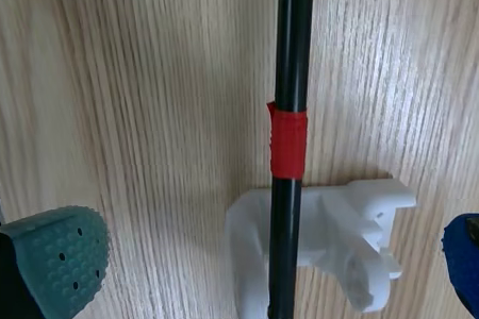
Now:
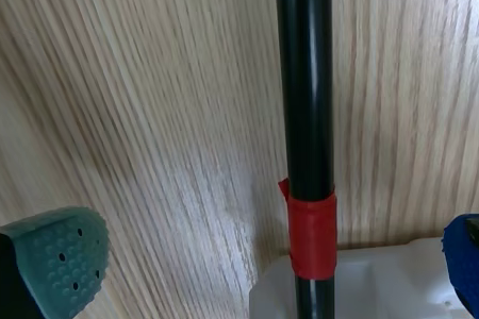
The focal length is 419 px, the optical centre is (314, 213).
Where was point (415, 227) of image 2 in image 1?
[352, 170]
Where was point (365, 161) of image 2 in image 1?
[319, 111]
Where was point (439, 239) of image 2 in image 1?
[368, 182]
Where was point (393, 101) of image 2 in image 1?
[340, 66]
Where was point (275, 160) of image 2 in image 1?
[253, 103]
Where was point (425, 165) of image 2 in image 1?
[360, 119]
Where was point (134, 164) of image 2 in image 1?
[142, 95]
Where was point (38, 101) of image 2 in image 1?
[76, 31]
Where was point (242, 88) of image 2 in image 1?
[237, 43]
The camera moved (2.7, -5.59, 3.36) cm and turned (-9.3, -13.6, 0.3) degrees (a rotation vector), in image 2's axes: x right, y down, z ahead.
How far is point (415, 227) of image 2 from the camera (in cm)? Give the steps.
Same point in image 1: (352, 170)
Lens distortion: small
Corrected for the turn = (352, 170) rotated by (9.3, 13.6, -0.3) degrees = (459, 94)
Disparity in y = 94 - 227 = -133 px
Pixels from centre = 94 - 213 = -119 px
Depth = (focal length · move down - pixels from centre · move ahead) / disparity = (419 · (-5.59) - (-119) · 3.36) / (-133) = (-2342.21 - (-399.84)) / (-133) = -1942.37 / (-133) = 14.6 cm
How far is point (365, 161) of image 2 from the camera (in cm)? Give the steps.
Same point in image 1: (319, 111)
Lens distortion: small
Corrected for the turn = (319, 111) rotated by (9.3, 13.6, -0.3) degrees = (423, 30)
Disparity in y = 30 - 161 = -131 px
Pixels from centre = 30 - 213 = -183 px
Depth = (focal length · move down - pixels from centre · move ahead) / disparity = (419 · (-5.59) - (-183) · 3.36) / (-131) = (-2342.21 - (-614.88)) / (-131) = -1727.33 / (-131) = 13.2 cm
